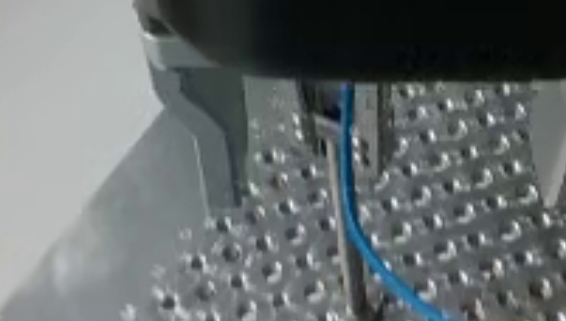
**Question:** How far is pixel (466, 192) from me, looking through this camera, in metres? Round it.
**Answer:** 0.37 metres

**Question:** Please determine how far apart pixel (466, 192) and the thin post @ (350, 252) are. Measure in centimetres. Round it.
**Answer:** 7 centimetres

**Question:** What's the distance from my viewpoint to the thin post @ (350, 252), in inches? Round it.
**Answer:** 13 inches

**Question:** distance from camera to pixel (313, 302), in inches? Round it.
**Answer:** 14 inches

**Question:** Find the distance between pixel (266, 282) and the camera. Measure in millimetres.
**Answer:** 352 millimetres

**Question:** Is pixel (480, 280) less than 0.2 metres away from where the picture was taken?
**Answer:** No

